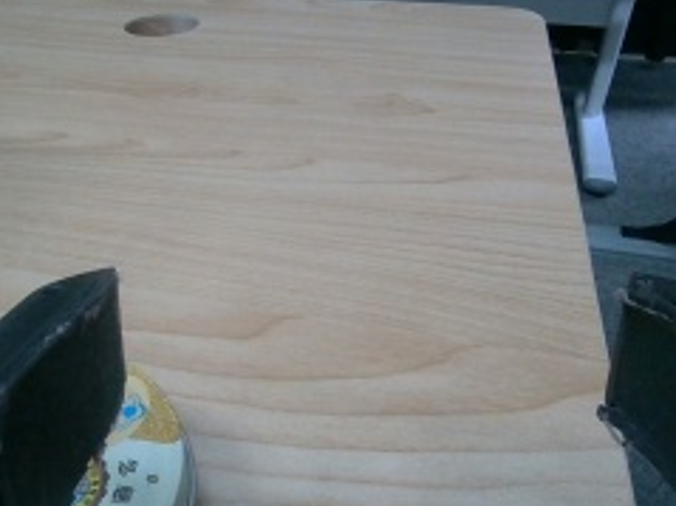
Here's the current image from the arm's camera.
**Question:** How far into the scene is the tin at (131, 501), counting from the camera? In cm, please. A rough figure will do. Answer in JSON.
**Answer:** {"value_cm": 11}

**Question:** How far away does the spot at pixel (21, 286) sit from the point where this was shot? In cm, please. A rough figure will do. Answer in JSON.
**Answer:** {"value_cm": 19}

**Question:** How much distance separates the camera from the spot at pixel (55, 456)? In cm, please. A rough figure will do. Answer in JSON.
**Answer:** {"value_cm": 7}

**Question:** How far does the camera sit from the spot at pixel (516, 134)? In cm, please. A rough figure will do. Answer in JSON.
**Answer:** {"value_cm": 29}

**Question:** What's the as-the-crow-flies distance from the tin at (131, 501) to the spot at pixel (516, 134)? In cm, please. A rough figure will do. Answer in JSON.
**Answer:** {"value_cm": 24}

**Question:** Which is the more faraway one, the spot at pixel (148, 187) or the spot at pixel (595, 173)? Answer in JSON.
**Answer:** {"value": "spot at pixel (595, 173)"}

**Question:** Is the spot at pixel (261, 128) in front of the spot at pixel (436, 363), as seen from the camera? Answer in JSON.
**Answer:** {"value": false}

